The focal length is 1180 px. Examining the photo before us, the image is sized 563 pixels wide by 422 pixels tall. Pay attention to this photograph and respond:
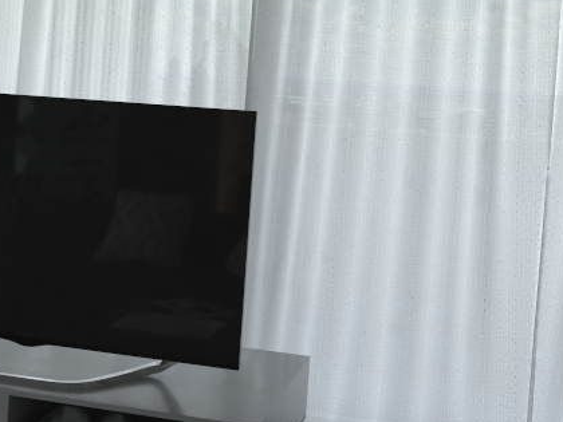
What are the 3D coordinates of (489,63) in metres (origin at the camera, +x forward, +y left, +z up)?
(4.32, -0.74, 0.53)

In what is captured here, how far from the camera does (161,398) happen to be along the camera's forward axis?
126 inches

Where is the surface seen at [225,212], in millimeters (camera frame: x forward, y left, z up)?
(3207, 151, -3)

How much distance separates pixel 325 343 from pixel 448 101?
101 centimetres

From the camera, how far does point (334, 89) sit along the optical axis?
177 inches

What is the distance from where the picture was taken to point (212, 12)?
4.57 m

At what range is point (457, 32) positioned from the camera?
14.4 feet

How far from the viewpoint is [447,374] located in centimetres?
447

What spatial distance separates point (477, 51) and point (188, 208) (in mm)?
1612

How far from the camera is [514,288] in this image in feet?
14.5

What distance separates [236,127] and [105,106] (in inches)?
14.8

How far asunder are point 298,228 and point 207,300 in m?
1.35

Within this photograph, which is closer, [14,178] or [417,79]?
[14,178]

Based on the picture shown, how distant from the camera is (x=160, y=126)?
322cm

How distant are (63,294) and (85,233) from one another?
0.18 meters

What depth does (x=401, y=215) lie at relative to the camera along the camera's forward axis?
4487mm

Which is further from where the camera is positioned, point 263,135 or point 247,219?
point 263,135

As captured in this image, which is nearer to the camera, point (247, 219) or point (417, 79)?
point (247, 219)

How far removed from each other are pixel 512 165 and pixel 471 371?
77 centimetres

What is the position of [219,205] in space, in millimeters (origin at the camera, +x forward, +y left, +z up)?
(3209, 169, 15)

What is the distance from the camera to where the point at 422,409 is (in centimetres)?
453
